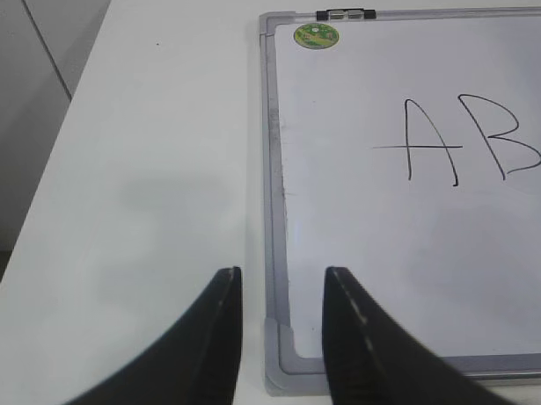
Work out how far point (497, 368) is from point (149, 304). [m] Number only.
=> 0.222
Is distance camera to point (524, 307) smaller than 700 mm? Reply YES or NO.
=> YES
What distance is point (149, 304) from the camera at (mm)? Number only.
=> 292
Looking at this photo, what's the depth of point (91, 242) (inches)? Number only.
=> 12.6
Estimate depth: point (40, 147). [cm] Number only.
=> 71.2
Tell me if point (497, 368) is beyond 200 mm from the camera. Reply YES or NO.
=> YES
